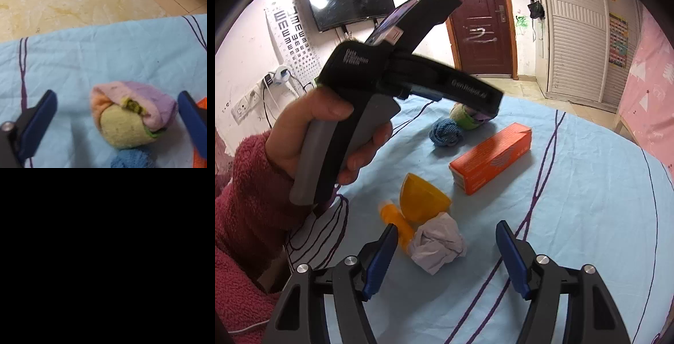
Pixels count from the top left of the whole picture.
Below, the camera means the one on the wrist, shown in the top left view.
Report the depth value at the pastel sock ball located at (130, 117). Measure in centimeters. 10.4
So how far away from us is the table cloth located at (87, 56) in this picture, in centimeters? 15.9
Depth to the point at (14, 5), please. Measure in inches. 49.6
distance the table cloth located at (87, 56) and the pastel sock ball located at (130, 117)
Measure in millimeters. 81
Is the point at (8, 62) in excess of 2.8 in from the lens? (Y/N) Y
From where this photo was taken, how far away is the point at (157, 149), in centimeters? 12.6
